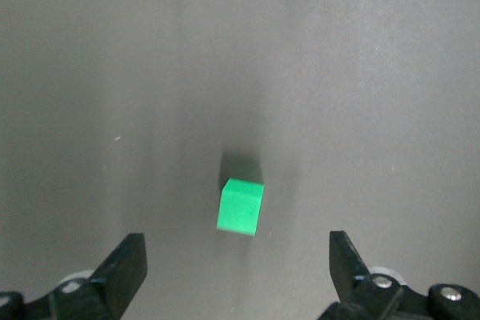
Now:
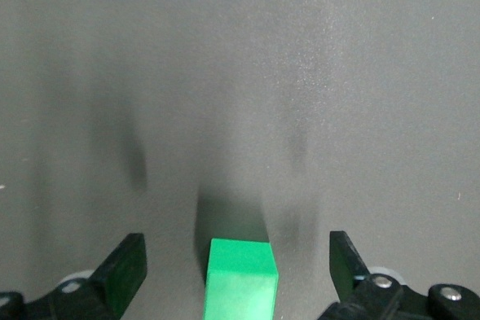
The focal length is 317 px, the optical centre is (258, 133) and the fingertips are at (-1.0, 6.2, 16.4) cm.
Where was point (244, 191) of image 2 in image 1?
[249, 151]
